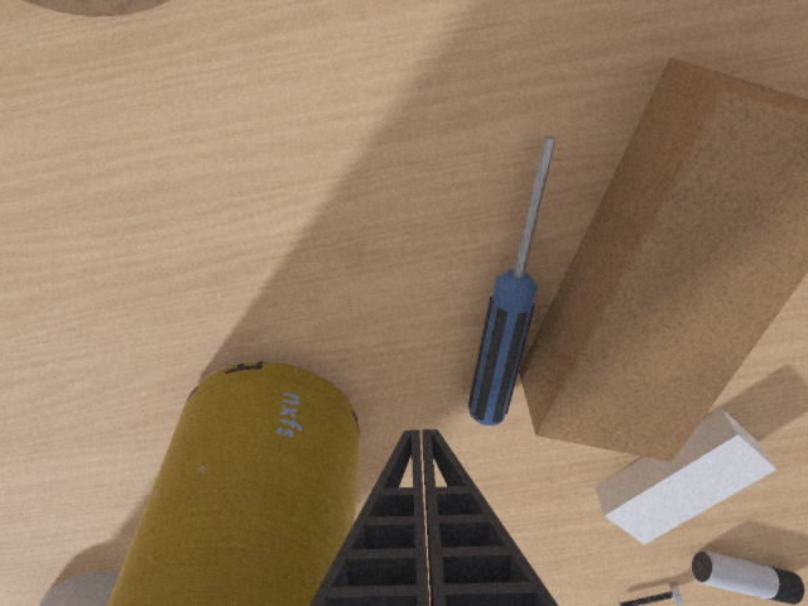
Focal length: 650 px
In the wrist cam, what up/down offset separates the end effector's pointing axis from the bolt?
Down by 17.5 cm

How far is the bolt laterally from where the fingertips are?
Right by 11.8 cm

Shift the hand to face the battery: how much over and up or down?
Right by 15.0 cm and down by 15.0 cm

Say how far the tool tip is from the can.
Around 5.9 cm

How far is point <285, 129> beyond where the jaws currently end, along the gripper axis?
Around 7.5 cm

